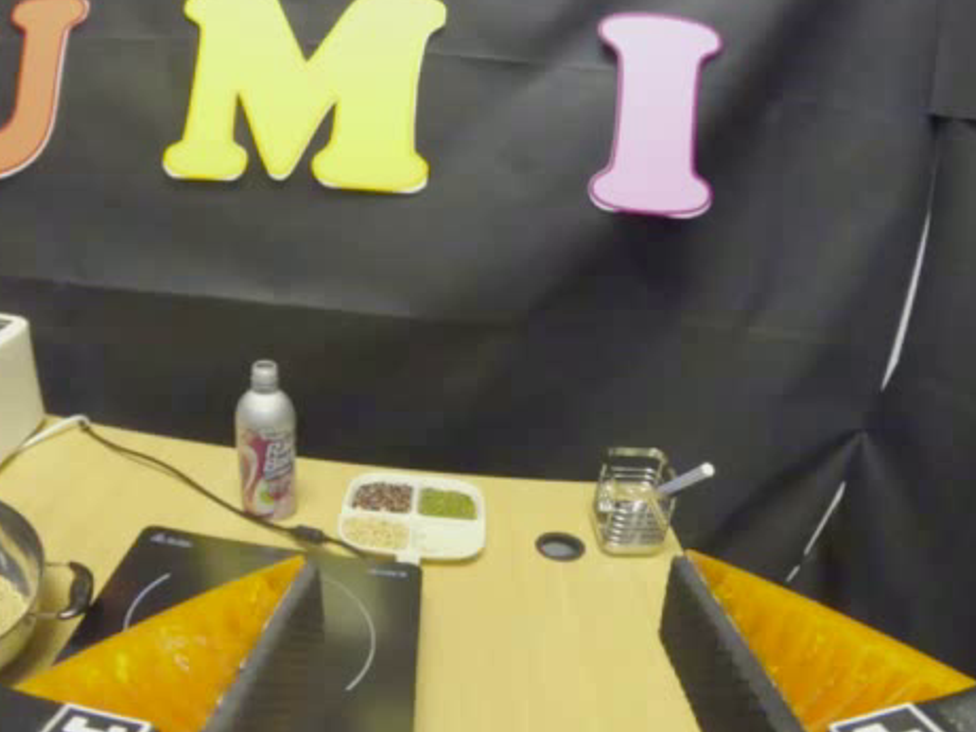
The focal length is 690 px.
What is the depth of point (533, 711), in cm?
45.6
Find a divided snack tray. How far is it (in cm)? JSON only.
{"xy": [397, 523], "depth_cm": 71.0}
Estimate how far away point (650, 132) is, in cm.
86.4
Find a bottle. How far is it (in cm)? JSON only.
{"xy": [266, 423], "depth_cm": 66.7}
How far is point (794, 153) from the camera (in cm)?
87.1
